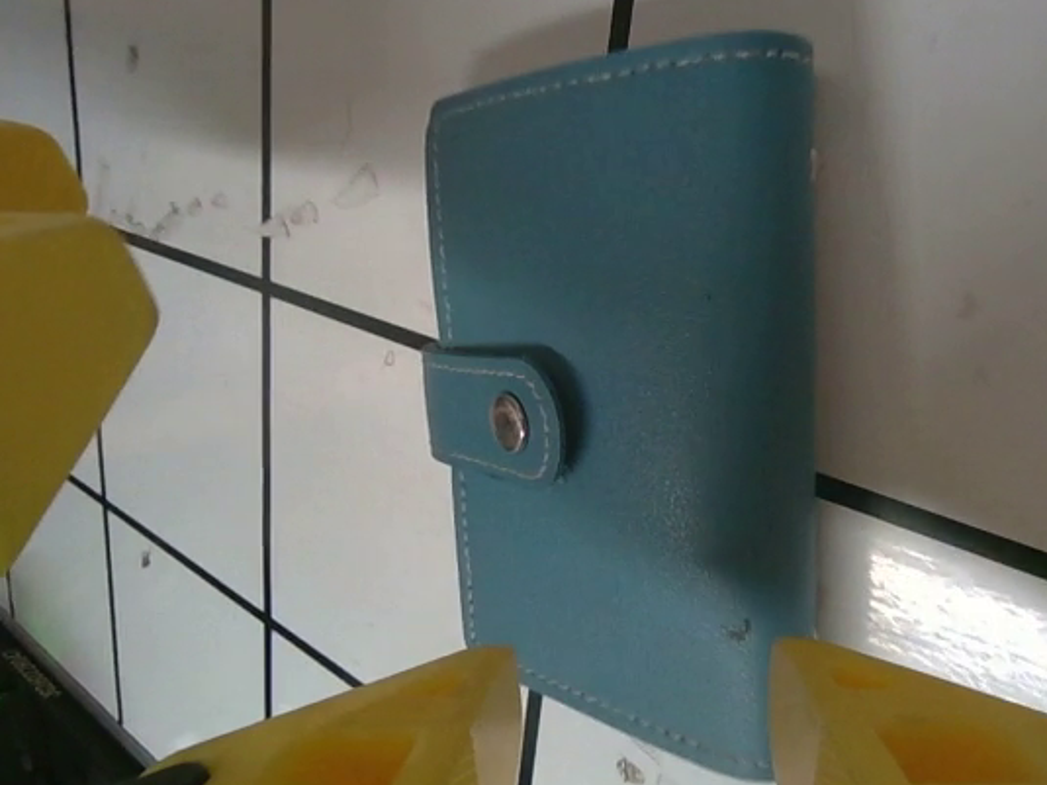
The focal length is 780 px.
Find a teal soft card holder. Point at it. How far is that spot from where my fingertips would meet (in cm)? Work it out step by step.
Where the fingertips would meet: at (642, 683), depth ≈ 9.3 cm
Teal soft card holder: at (619, 202), depth ≈ 10.9 cm
Ahead = object depth − fingertip depth = 10.9 − 9.3 = 1.6 cm
Right of the fingertips ≈ -0.3 cm
Down from the fingertips ≈ -6.2 cm
Total distance = √(ahead² + right² + down²) = √(1.6² + (-0.3)² + (-6.2)²) = 6.4 cm
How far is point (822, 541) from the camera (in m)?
0.124
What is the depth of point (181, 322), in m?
0.224
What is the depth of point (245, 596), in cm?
23.3
